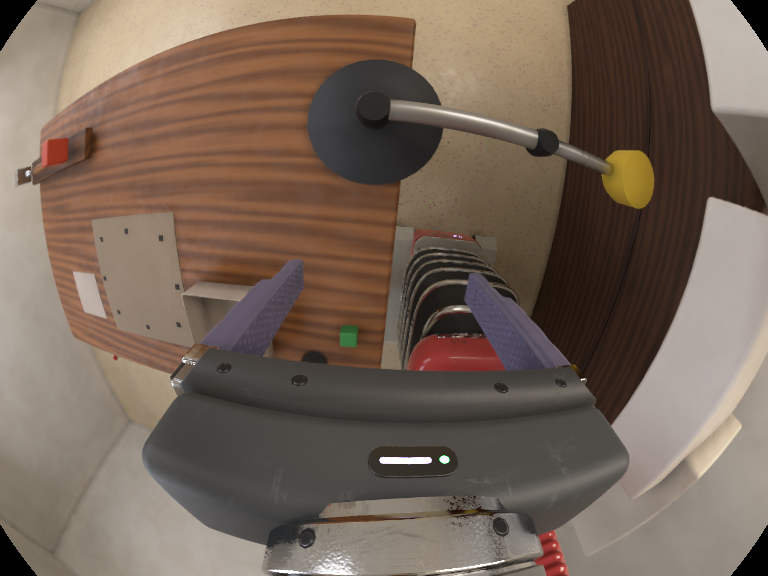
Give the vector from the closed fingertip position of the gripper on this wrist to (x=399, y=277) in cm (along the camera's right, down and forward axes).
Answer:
(6.8, -4.1, 100.9)

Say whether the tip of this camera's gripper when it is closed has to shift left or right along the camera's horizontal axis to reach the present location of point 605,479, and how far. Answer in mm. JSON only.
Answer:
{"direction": "right", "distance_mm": 54}

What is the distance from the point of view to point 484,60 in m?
0.93

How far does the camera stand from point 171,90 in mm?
342

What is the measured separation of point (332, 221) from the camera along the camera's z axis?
18.84 inches

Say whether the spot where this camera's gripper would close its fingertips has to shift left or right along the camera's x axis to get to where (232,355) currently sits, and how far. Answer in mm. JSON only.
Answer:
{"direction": "left", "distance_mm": 49}

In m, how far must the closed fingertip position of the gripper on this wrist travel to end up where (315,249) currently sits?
0.33

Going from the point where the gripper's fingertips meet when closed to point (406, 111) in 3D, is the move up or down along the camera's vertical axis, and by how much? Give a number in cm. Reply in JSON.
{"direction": "up", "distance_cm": 23.5}

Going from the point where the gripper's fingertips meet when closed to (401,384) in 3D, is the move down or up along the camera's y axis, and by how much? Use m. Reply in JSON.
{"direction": "down", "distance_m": 0.033}

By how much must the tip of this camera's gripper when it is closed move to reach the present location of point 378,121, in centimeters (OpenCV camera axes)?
(-0.9, -22.3, 11.7)

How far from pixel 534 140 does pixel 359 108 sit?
0.866ft

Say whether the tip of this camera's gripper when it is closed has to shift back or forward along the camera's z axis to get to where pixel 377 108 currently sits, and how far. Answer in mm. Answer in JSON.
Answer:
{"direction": "forward", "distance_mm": 106}

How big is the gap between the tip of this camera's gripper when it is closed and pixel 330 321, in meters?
0.38

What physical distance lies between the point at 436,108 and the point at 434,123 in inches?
0.90

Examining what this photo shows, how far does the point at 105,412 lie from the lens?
5.520 ft

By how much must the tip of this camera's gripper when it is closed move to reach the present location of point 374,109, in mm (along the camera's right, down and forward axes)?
(-15, -236, 106)

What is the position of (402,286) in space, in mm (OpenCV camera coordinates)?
(76, -6, 1120)

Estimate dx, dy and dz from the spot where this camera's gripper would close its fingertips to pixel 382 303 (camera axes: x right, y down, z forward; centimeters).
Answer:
(-0.5, 3.7, 33.8)

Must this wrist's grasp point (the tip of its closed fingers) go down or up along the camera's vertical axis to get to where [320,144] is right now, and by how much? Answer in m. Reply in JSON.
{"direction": "up", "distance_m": 0.238}
